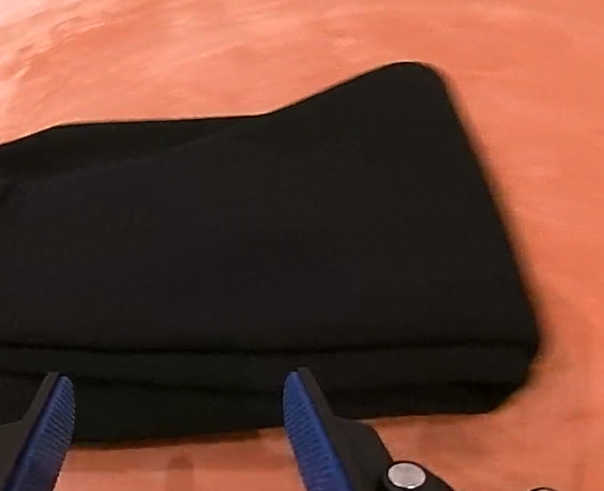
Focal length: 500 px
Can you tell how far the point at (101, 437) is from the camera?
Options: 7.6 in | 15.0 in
7.6 in
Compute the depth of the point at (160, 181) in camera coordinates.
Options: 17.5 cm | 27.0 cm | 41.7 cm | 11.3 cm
27.0 cm
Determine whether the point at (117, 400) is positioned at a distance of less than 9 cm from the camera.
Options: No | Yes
No
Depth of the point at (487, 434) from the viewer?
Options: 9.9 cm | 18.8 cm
18.8 cm
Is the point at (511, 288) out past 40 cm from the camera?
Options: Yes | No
No
